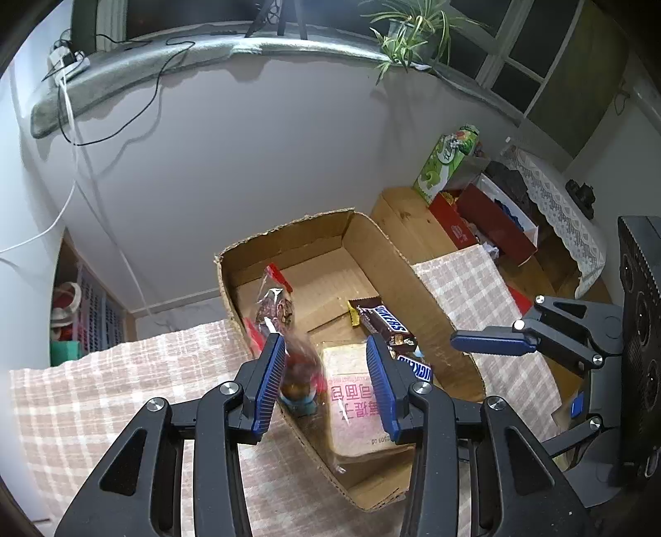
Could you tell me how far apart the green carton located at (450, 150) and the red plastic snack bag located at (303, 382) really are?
They're about 81.0 cm apart.

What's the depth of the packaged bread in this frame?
It's 17.4 cm away.

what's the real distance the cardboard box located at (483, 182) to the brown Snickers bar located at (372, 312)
I get 75.3 cm.

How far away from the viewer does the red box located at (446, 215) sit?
Roughly 75.9 cm.

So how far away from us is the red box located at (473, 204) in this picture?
It's roughly 68.0 cm from the lens.

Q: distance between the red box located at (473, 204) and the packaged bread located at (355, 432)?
My estimate is 75.3 cm.

